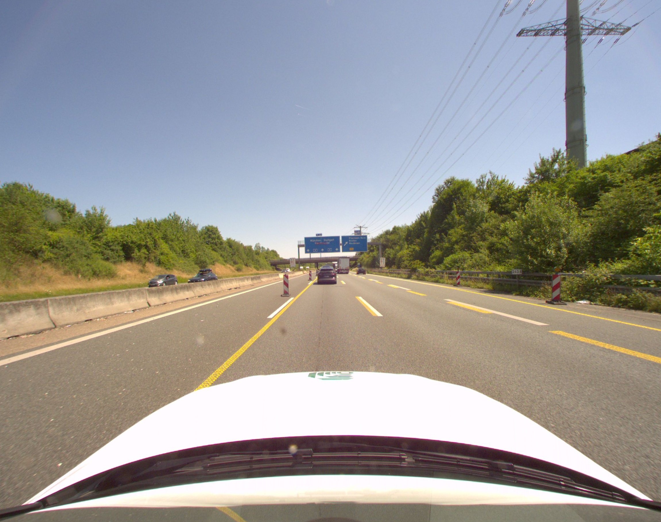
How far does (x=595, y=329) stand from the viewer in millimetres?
6517

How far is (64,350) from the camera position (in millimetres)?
5258

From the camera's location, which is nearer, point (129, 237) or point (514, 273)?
point (514, 273)

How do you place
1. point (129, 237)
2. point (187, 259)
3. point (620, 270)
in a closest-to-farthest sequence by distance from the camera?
point (620, 270), point (129, 237), point (187, 259)

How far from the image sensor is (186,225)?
6843cm

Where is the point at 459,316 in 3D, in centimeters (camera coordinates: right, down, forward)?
(386, 166, 836)

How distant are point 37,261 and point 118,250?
42.1 ft

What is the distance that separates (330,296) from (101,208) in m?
45.3

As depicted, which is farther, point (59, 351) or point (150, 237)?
point (150, 237)

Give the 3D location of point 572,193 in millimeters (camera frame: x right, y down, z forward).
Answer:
(16575, -4564, 19386)

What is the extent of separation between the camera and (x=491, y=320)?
310 inches

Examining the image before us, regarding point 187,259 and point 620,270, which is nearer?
point 620,270

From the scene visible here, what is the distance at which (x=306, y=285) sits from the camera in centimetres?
2383

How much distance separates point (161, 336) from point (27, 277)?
3340 centimetres

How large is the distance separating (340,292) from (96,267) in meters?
35.2

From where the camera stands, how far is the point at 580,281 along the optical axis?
12.3 meters

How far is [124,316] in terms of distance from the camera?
9.21 meters

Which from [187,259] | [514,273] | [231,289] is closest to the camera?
[514,273]

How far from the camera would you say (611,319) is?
25.5ft

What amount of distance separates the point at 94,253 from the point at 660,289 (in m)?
52.6

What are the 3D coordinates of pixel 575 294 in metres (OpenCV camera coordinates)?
(10.65, 1.44, 12.24)

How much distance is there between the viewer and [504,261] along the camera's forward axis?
72.4 feet

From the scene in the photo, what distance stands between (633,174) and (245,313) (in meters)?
22.0
